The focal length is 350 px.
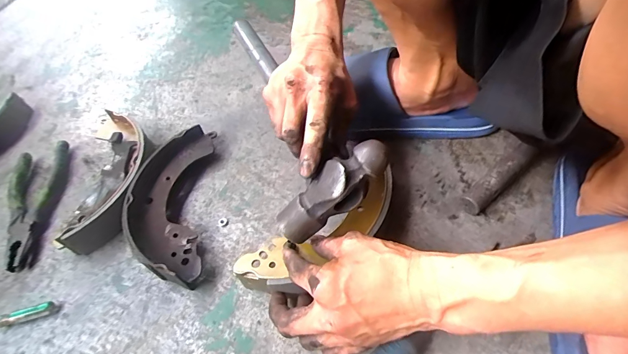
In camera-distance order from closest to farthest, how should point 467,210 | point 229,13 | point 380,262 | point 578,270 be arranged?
point 578,270
point 380,262
point 467,210
point 229,13

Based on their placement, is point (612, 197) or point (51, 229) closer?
point (612, 197)

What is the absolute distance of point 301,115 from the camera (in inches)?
13.03

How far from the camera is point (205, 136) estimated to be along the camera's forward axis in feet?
1.537

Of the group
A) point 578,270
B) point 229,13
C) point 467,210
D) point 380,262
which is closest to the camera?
point 578,270

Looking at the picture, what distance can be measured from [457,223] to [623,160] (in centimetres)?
15.6

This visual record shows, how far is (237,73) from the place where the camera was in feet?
1.934

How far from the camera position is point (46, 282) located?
0.387 m

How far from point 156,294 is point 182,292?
2.9 centimetres

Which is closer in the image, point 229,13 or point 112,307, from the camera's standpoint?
point 112,307

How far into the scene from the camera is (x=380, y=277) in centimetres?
26.2

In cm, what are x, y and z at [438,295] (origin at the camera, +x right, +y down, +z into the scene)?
(8.8, 8.4, 24.6)

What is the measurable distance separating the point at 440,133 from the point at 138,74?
52.1 cm

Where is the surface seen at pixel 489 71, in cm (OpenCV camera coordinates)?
(15.7, -9.4, 30.6)

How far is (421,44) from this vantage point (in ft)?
1.149

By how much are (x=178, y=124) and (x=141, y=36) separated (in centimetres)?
31.4

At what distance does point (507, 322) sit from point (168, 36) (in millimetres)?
731

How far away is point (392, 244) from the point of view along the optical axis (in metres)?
0.284

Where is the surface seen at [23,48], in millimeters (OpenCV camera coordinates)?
(-690, -305, 834)

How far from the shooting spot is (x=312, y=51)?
35.5 centimetres

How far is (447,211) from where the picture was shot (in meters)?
0.388

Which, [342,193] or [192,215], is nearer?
[342,193]

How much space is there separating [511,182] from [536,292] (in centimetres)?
21.4
